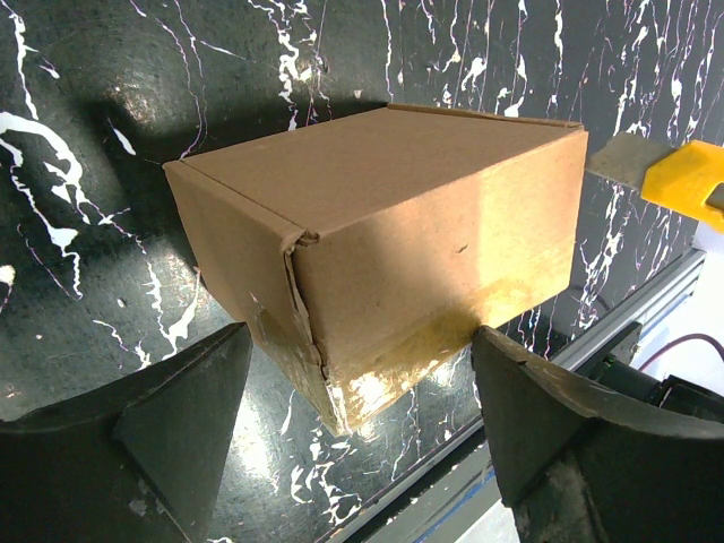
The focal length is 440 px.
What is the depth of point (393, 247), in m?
0.11
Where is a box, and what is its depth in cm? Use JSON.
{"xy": [376, 234], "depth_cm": 10.3}
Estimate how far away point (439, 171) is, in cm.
12.0
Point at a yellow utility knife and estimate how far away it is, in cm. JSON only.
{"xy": [682, 180], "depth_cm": 13.2}
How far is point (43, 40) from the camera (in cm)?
13.2
